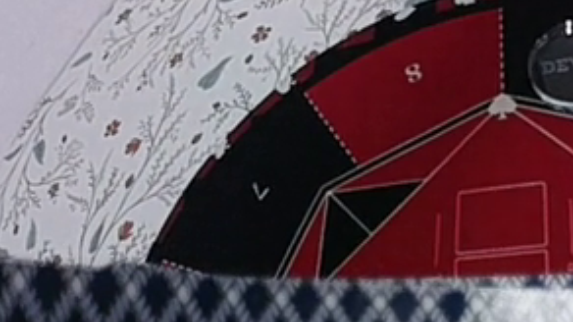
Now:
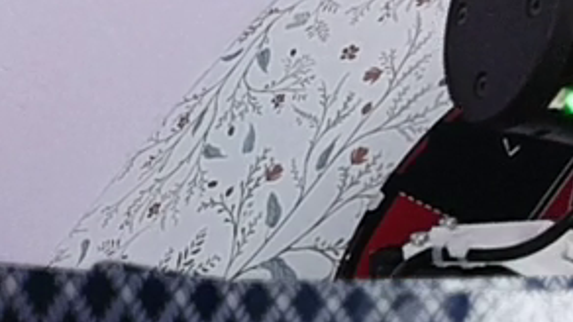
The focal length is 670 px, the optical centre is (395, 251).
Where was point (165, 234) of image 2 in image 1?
out of view
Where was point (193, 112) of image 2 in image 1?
out of view
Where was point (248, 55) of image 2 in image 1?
[26, 150]
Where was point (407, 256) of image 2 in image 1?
out of view
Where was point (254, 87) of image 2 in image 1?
[32, 180]
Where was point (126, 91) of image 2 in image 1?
out of view
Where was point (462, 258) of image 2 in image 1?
hidden
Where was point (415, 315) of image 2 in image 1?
moved
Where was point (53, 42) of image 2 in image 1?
out of view
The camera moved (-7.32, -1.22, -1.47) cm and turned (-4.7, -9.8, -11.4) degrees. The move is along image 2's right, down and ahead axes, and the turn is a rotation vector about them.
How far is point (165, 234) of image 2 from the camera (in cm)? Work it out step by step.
Match in image 1: out of view, so can't triangulate
Depth ≈ 52.9 cm
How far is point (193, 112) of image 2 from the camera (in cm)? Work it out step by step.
Match in image 1: out of view, so can't triangulate
Depth ≈ 58.6 cm
